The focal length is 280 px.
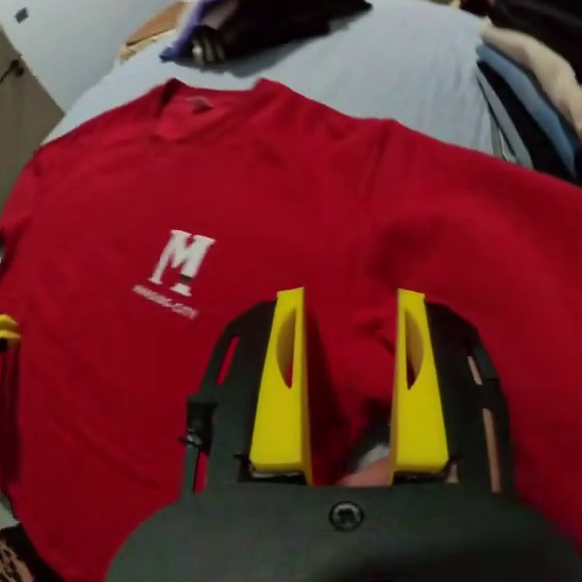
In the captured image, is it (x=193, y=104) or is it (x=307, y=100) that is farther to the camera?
(x=193, y=104)

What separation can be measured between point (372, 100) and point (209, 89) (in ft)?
0.749

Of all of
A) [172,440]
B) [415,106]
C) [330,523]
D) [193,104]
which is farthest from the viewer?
[193,104]

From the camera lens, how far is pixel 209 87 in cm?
35.7

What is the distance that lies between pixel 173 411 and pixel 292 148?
26.1 centimetres

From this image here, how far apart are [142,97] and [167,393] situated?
1.458 feet

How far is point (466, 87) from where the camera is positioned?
266mm

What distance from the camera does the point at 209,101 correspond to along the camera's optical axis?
1.073 feet

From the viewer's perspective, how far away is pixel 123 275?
264 millimetres

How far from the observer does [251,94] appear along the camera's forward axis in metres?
0.287

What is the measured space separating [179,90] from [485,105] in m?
0.428

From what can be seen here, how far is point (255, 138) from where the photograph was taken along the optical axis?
10.91 inches

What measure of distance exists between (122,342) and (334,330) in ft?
0.648

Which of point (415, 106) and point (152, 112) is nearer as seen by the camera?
point (415, 106)

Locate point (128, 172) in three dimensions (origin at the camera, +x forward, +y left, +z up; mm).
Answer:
(316, 213, 149)

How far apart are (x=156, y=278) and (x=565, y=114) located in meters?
0.374

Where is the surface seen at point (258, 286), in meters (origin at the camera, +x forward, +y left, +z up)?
(0.223, 0.026, 0.004)

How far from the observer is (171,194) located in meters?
0.281

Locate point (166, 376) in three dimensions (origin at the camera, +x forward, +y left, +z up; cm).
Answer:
(21.9, 10.7, -6.9)

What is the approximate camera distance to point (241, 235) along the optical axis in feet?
0.796

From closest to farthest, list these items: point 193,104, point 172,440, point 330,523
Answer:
point 330,523
point 172,440
point 193,104

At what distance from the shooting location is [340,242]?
217mm

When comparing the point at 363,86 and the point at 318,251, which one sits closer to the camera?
the point at 318,251
